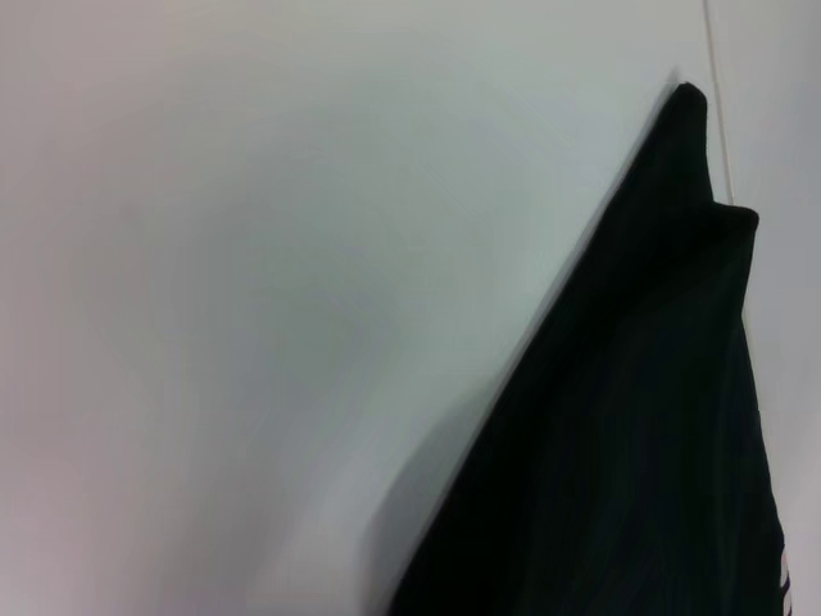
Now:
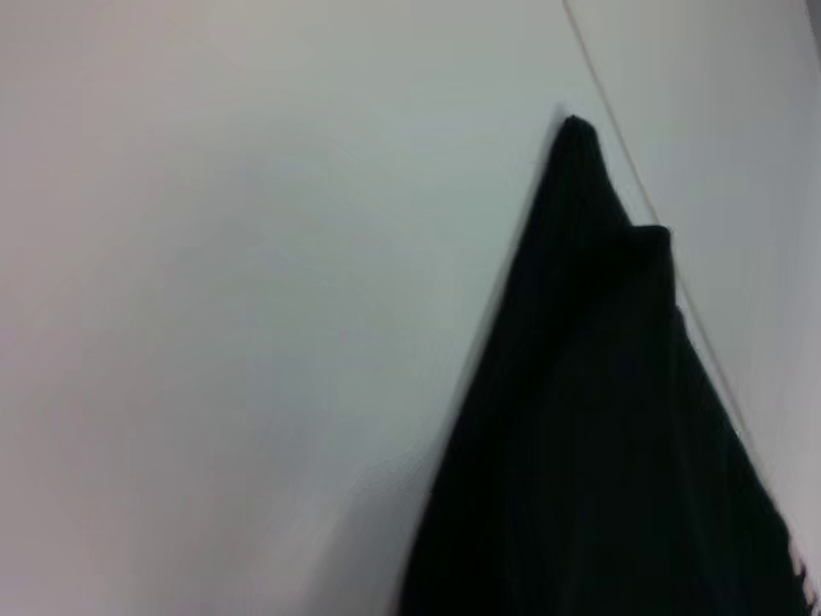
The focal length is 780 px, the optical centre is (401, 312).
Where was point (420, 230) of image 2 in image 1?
[536, 153]
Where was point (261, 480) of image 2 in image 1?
[364, 346]
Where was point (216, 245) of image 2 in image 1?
[369, 110]
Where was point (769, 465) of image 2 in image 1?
[775, 478]
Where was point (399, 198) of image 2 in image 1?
[525, 116]
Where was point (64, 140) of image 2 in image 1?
out of view
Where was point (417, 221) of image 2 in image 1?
[536, 143]
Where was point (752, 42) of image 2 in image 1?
out of view
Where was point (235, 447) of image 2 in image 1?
[349, 307]
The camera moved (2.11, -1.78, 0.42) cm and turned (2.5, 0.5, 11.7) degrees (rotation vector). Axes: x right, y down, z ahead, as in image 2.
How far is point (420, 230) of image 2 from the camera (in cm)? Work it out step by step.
Match in image 1: (536, 153)
Lens distortion: small
Without the rotation = (536, 153) rotated by (-2.5, -0.5, -11.7) degrees = (497, 165)
Disparity in x = 497 - 420 = 77 px
Pixels from centre = 497 - 401 = 96 px
Depth = (focal length × move right - pixels from centre × move ahead) / disparity = (780 × 2.11 - 96 × 0.42) / 77 = (1645.8 - 40.32) / 77 = 1605.48 / 77 = 20.9 cm
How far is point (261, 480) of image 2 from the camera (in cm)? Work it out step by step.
Match in image 1: (364, 346)
Lens distortion: small
Without the rotation = (364, 346) rotated by (-2.5, -0.5, -11.7) degrees = (368, 387)
Disparity in x = 368 - 261 = 107 px
Pixels from centre = 368 - 401 = -33 px
Depth = (focal length × move right - pixels from centre × move ahead) / disparity = (780 × 2.11 - (-33) × 0.42) / 107 = (1645.8 - (-13.86)) / 107 = 1659.66 / 107 = 15.5 cm
